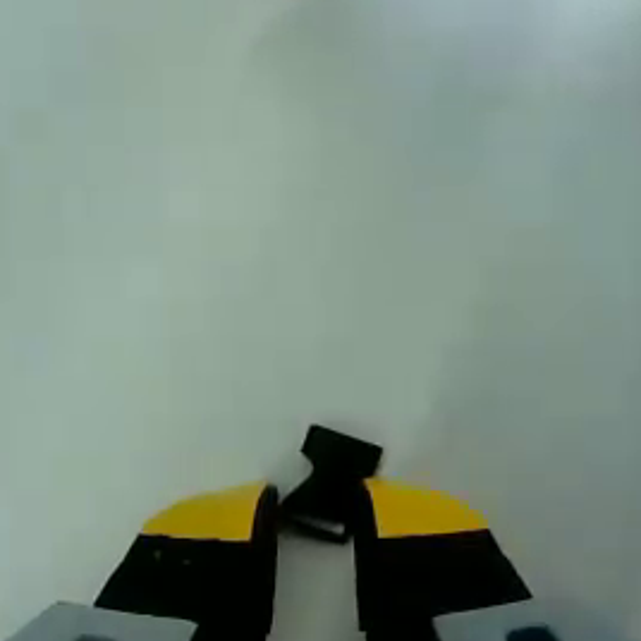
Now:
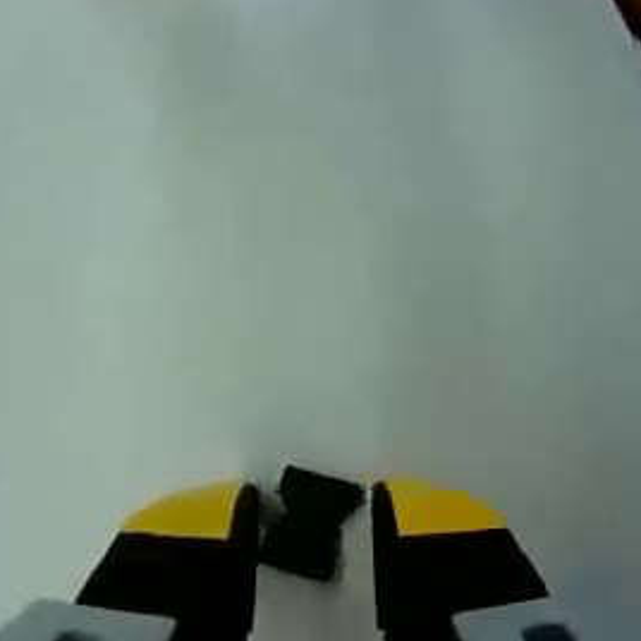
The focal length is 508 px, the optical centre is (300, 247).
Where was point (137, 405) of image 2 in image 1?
[208, 335]
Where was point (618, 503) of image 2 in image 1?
[588, 611]
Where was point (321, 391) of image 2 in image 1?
[386, 395]
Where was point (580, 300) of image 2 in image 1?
[633, 413]
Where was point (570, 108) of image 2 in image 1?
out of view
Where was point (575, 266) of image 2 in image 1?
[640, 381]
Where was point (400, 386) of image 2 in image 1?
[456, 421]
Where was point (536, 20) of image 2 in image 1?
out of view
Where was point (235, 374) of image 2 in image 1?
[314, 346]
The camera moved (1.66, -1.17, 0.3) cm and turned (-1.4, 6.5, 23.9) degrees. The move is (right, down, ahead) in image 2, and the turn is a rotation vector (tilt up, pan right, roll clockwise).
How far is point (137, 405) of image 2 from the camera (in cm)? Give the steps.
Same point in image 1: (208, 335)
Lens distortion: too large to triangulate
Depth ≈ 13.2 cm
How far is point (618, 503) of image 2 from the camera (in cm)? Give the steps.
Same point in image 1: (588, 611)
Lens distortion: too large to triangulate
Depth ≈ 11.9 cm
